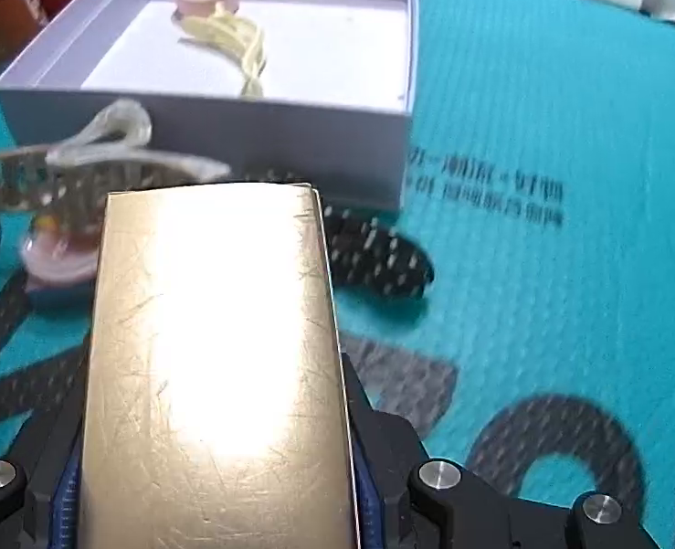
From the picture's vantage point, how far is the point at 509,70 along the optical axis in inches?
13.76

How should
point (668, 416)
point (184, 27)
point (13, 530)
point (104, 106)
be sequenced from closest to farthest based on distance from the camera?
point (13, 530)
point (668, 416)
point (104, 106)
point (184, 27)

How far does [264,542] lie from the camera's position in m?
0.079

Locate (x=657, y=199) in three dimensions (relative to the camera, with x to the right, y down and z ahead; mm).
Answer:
(185, -36, 282)

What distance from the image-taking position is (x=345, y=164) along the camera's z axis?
25.7 centimetres

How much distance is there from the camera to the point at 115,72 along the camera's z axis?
1.126 ft

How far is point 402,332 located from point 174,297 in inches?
5.96

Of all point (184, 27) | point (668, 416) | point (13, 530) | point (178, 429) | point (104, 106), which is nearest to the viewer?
point (13, 530)

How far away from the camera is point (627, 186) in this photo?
0.943 ft

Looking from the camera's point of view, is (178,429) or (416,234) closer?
(178,429)

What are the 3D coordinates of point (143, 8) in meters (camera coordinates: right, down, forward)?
(-0.150, -0.214, 0.397)

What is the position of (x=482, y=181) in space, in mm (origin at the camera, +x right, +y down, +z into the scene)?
(78, -47, 289)

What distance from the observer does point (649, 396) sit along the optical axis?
0.711 ft

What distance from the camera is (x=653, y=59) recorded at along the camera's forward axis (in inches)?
14.35

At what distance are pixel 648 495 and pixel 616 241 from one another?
128 mm

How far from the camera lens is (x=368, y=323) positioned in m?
0.237

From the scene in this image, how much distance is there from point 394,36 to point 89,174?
24.9 cm

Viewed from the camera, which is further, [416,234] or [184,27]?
[184,27]

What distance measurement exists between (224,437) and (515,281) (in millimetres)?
193

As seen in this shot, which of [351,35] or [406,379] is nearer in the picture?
[406,379]

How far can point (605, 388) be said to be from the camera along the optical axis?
0.219m

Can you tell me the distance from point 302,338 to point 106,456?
3.8cm

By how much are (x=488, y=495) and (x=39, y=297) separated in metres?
0.216
